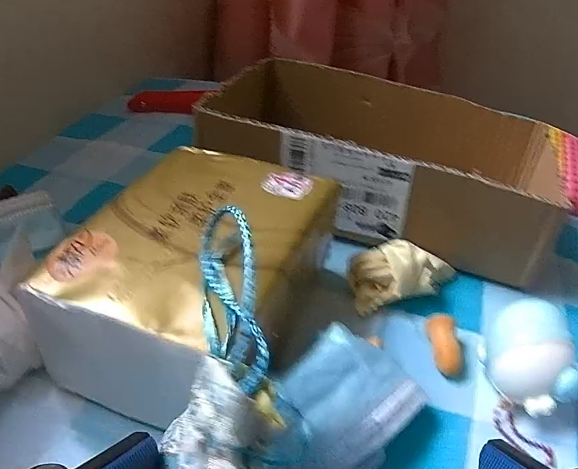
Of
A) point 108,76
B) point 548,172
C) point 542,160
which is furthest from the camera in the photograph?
point 108,76

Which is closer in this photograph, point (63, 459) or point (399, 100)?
point (63, 459)

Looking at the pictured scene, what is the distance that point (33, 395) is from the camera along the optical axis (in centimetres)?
20.2

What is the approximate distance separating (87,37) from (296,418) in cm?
43.9

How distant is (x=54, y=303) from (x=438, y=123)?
12.20 inches

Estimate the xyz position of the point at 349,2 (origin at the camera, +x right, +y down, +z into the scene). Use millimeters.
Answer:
(74, -312, 611)

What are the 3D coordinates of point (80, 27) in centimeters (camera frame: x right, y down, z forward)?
(-20.0, -20.8, 42.8)

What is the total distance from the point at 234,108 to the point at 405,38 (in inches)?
21.11

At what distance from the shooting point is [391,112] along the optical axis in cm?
38.6

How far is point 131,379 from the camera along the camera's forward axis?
18.1 centimetres

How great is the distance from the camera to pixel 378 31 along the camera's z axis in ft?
2.076

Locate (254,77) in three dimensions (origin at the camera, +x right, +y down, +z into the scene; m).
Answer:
(-0.027, -0.122, 0.372)

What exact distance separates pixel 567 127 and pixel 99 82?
1016mm

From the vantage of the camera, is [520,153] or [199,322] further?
[520,153]

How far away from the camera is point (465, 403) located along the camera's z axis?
0.704 feet

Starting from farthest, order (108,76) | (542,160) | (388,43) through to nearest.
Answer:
(388,43)
(108,76)
(542,160)

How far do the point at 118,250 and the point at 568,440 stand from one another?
0.221 m

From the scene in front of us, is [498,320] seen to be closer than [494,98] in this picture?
Yes

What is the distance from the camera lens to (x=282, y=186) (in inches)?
9.46

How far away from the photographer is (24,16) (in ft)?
1.160

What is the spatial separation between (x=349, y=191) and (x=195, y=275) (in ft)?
0.432

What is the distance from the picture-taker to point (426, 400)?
0.638ft

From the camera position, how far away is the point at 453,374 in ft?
0.736
